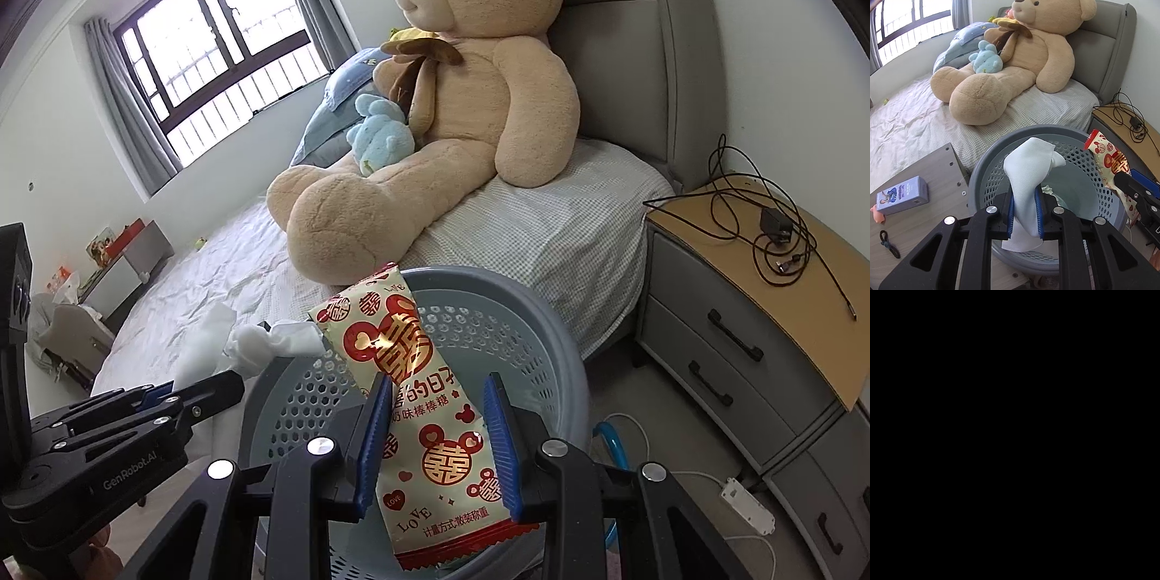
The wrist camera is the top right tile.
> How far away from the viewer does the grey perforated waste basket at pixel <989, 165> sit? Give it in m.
Estimated at 0.239 m.
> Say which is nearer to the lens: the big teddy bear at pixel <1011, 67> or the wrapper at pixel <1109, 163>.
The wrapper, it seems.
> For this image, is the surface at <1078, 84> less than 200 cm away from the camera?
Yep.
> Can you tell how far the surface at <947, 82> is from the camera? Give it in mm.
The depth is 524 mm.
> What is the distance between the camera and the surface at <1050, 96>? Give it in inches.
Depth: 23.7 in.
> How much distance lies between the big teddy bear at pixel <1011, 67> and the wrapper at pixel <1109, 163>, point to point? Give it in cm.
Roughly 68.4 cm.
